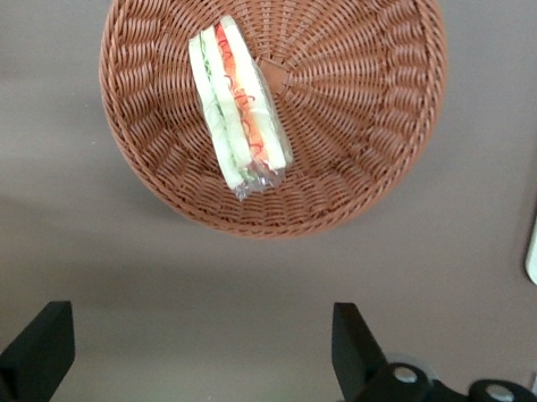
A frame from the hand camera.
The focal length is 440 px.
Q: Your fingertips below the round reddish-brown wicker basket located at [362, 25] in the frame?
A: yep
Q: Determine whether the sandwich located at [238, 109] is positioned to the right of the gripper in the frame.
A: yep
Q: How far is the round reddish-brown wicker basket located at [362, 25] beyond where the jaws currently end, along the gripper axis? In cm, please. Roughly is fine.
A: around 26 centimetres
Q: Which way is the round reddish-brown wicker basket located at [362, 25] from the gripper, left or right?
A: right
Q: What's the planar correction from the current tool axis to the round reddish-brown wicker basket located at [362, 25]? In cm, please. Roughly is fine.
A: right 12 centimetres, up 14 centimetres
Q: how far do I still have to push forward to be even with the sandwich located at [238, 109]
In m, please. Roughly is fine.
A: around 0.19 metres
